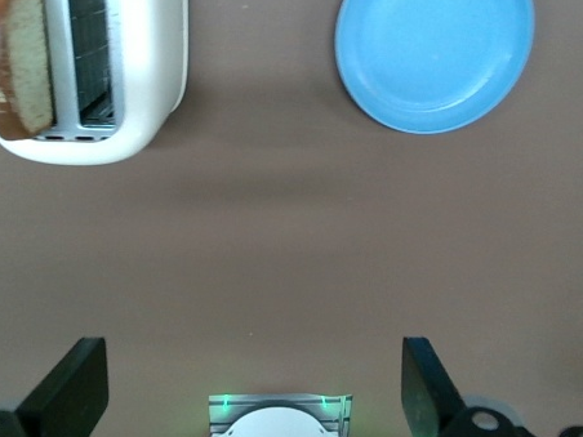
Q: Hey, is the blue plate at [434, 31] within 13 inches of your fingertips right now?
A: No.
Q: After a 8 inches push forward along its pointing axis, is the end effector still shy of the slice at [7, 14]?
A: No.
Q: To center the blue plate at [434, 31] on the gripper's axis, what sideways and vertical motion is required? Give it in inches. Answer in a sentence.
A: You'd move 6.3 inches right and 6.4 inches up.
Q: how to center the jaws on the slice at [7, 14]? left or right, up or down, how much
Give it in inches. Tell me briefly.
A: About 5.9 inches left and 5.3 inches up.
